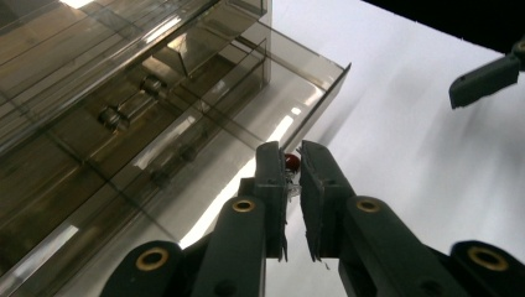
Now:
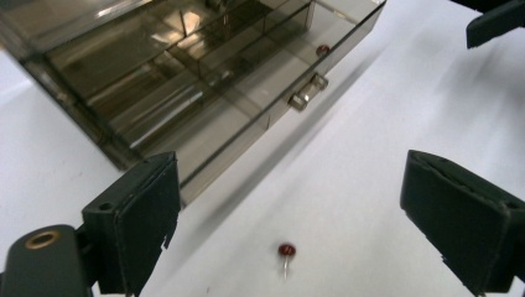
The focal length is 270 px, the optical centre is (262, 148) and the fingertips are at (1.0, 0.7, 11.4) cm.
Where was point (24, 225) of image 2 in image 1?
out of view
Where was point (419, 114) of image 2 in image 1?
[400, 190]
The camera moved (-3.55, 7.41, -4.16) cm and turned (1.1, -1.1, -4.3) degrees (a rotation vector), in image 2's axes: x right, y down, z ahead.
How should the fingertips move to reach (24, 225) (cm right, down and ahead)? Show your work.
Same point in image 1: out of view, so can't triangulate
Depth ≈ 17.7 cm
Right of the camera ≈ -15.8 cm
Down from the camera ≈ 5.1 cm
From the fingertips = (right, down, depth) - fingertips = (-15.8, 5.1, 17.7) - (1.0, 0.7, 11.4) = (-16.8, 4.4, 6.3) cm
Between the fingers? no
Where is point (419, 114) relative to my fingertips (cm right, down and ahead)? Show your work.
Same point in image 1: (400, 190)
Lens distortion: small
Corrected for the turn = (400, 190) rotated by (-1.1, 1.1, 4.3) degrees = (403, 206)
Parallax in y = 206 - 114 = 92 px
Pixels from centre = 206 - 148 = 58 px
Depth = (focal length · move down - pixels from centre · move ahead) / parallax = (270 · 7.41 - 58 · (-4.16)) / 92 = (2000.7 - (-241.28)) / 92 = 2241.98 / 92 = 24.4 cm
Right of the camera = (x - centre x) · depth / focal length = (419 - 262) · 24.4 / 270 = 14.2 cm
Down from the camera = (y - centre y) · depth / focal length = (114 - 148) · 24.4 / 270 = -3.1 cm
From the fingertips = (right, down, depth) - fingertips = (14.2, -3.1, 24.4) - (1.0, 0.7, 11.4) = (13.2, -3.8, 13.0) cm
Between the fingers? no
